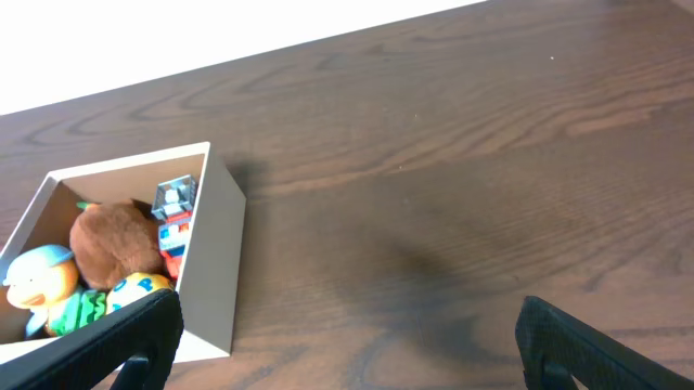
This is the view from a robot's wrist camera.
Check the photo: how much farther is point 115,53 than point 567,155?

203 millimeters

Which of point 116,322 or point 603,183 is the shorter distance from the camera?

point 116,322

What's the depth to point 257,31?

608 millimeters

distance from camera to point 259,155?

483 millimeters

